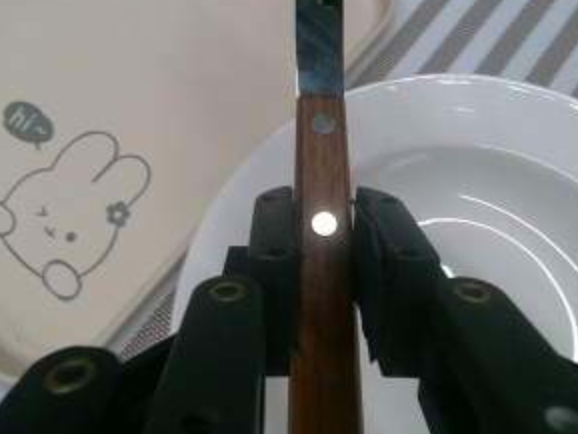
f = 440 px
<question>Which is further off, the knife seen at (323,223) or the spot at (211,231)?</question>
<answer>The spot at (211,231)</answer>
<question>how far the knife seen at (323,223) from the spot at (195,143)
Answer in inches.</question>
<answer>5.2 inches</answer>
<question>So how far is the spot at (491,427) from the spot at (211,231)? Answer in inches.</question>
<answer>4.9 inches</answer>
<question>Tell me the distance from the viewpoint to the spot at (195,143). Answer in inches.</question>
<answer>8.3 inches</answer>
<question>What's the depth to the spot at (233,43)? Answer in inches.</question>
<answer>8.9 inches</answer>
<question>Depth reading at the spot at (465,83)? Answer in inches.</question>
<answer>6.9 inches</answer>
